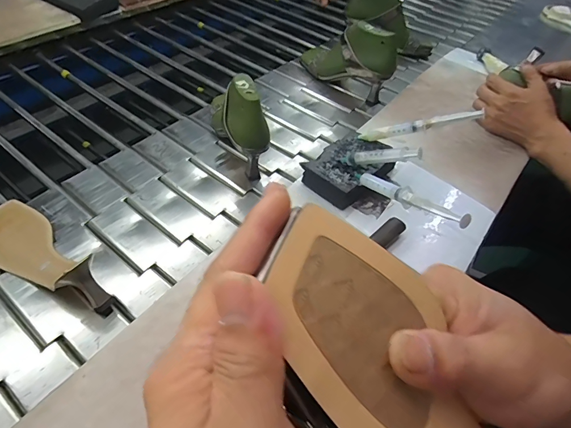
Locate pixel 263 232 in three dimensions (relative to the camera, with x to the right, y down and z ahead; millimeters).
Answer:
(-9, 8, 156)

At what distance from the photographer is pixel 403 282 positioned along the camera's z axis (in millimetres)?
180

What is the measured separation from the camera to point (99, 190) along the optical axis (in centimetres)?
57.2

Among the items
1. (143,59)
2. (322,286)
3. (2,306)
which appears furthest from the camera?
(143,59)

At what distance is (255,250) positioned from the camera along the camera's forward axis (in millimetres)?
153

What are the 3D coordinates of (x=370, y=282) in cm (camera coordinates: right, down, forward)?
(4.0, 3.2, 17.4)

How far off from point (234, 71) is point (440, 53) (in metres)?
0.56

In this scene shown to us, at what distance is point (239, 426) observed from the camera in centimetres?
11.4

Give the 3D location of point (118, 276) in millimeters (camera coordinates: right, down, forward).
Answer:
(-214, 81, 482)

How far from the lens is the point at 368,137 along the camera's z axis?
1.838ft

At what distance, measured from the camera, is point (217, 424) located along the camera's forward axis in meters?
0.12

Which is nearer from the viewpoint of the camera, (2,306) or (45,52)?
(2,306)

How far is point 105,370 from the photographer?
348mm

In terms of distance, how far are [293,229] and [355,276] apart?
0.121ft

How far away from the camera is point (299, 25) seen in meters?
1.06

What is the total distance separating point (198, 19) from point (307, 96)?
46.9 centimetres

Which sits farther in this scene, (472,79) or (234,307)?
(472,79)

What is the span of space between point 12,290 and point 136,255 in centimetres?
14.3

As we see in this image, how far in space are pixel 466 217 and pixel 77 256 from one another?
0.47m

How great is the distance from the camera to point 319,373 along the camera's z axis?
145 mm

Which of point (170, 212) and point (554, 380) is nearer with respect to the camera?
point (554, 380)

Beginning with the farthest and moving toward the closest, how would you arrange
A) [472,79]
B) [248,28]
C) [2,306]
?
[248,28]
[472,79]
[2,306]

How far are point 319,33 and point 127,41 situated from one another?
50.6 cm
